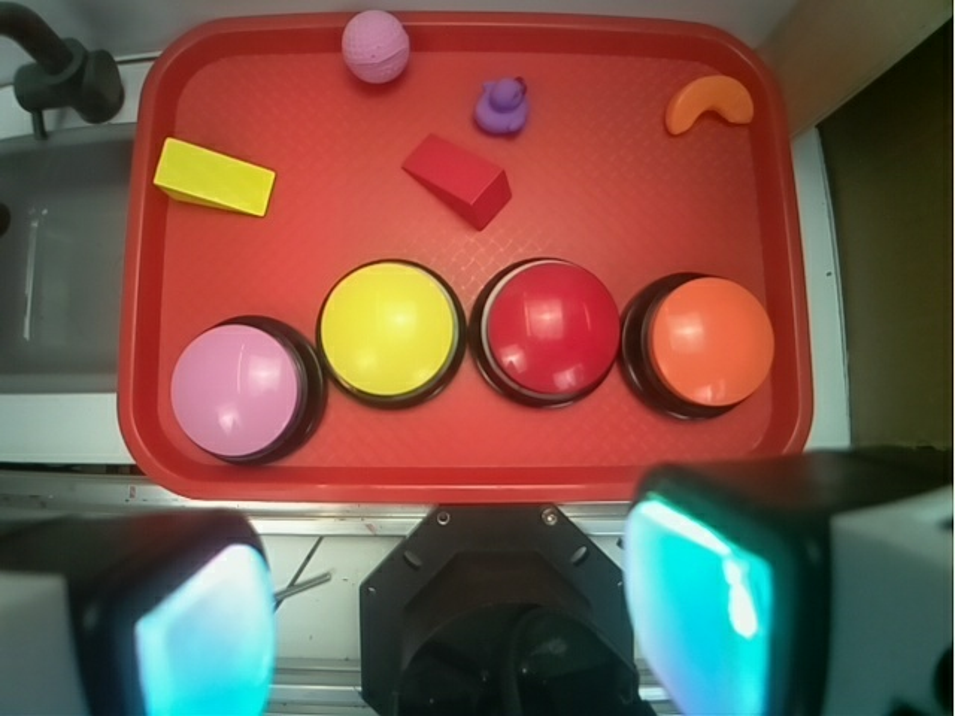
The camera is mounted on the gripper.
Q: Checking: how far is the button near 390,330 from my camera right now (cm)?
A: 25.8 cm
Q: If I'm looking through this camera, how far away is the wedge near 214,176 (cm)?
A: 28.5 cm
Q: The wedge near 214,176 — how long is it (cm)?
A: 6.6 cm
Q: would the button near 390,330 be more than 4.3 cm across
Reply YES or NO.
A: YES
